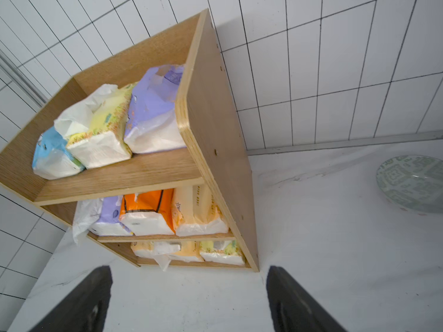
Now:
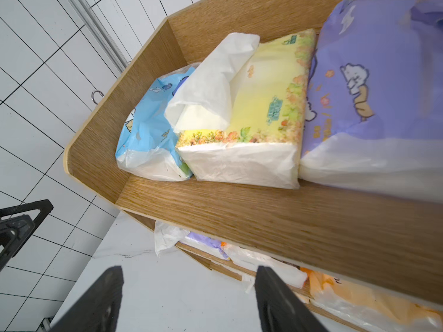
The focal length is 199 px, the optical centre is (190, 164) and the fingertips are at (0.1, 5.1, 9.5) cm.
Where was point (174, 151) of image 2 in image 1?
[66, 150]
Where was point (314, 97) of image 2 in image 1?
[130, 112]
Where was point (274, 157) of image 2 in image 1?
[109, 139]
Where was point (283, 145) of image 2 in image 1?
[108, 132]
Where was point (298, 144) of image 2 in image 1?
[115, 132]
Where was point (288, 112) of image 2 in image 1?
[112, 118]
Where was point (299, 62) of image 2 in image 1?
[125, 97]
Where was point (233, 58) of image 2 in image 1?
[98, 97]
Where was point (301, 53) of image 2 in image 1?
[127, 93]
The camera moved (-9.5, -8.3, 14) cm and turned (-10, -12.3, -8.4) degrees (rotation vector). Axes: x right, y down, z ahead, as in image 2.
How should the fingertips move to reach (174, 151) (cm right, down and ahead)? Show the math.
In image 1: (66, 150)
Lens distortion: small
Without the rotation = (66, 150) rotated by (10, 12.3, 8.4) degrees = (121, 104)
Disparity in x = 121 − 174 = -53 px
Pixels from centre = 121 − 190 = -69 px
Depth = (focal length × move right − pixels from centre × move ahead) / disparity = (199 × (-9.5) − (-69) × 14) / (-53) = (-1890.5 − (-966)) / (-53) = -924.5 / (-53) = 17.4 cm
Right of the camera = (x − centre x) × depth / focal length = (174 − 190) × 17.4 / 199 = -1.4 cm
Down from the camera = (y − centre y) × depth / focal length = (151 − 164) × 17.4 / 199 = -1.1 cm
Offset = (right, down, depth) − fingertips = (-1.4, -1.1, 17.4) − (0.1, 5.1, 9.5) = (-1.5, -6.2, 7.9) cm
Between the fingers? no
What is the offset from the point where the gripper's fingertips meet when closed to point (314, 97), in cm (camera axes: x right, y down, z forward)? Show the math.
In image 1: (130, 112)
Lens distortion: small
Without the rotation = (130, 112) rotated by (10, 12.3, 8.4) degrees = (183, 70)
Disparity in x = 183 − 314 = -131 px
Pixels from centre = 183 − 190 = -7 px
Depth = (focal length × move right − pixels from centre × move ahead) / disparity = (199 × (-9.5) − (-7) × 14) / (-131) = (-1890.5 − (-98)) / (-131) = -1792.5 / (-131) = 13.7 cm
Right of the camera ≈ 8.6 cm
Down from the camera ≈ -4.3 cm
Offset = (right, down, depth) − fingertips = (8.6, -4.3, 13.7) − (0.1, 5.1, 9.5) = (8.5, -9.4, 4.2) cm
Between the fingers? no
